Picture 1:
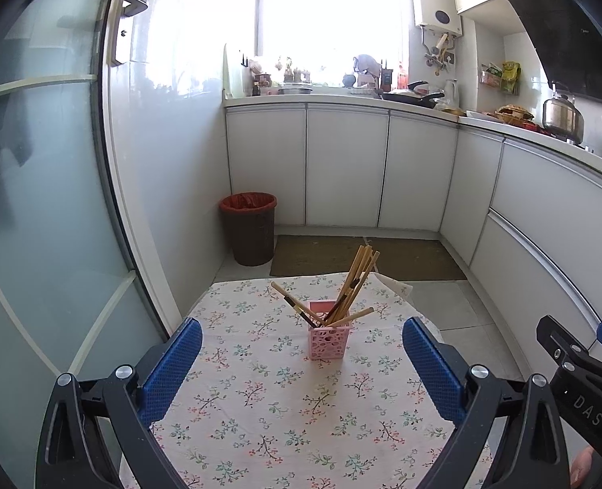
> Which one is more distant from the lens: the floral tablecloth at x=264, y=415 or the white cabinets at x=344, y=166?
white cabinets
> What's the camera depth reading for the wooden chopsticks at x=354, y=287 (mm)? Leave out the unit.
442
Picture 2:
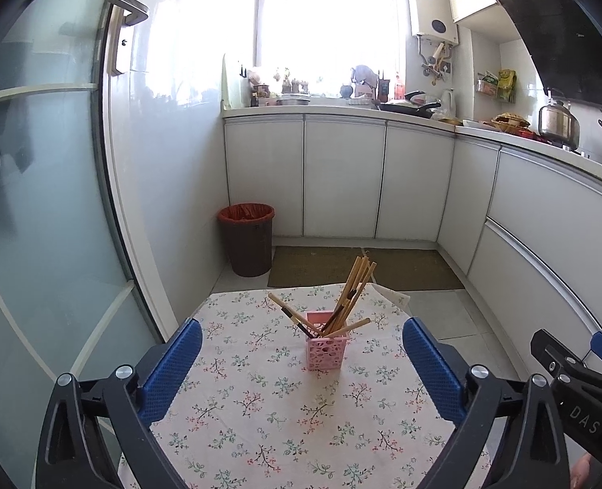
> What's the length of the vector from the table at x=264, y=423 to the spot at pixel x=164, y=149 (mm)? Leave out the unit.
760
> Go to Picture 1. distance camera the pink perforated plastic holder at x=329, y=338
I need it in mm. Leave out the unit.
425
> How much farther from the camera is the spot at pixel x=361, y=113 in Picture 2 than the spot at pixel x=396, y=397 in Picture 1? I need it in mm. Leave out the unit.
674
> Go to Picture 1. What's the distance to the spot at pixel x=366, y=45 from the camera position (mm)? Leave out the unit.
1317
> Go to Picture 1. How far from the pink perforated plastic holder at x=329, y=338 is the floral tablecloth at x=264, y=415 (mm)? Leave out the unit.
186
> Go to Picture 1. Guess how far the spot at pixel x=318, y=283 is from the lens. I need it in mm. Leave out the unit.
648
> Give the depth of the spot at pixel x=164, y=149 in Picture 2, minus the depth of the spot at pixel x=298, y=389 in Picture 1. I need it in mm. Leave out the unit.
241
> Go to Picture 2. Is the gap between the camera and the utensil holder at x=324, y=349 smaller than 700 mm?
Yep
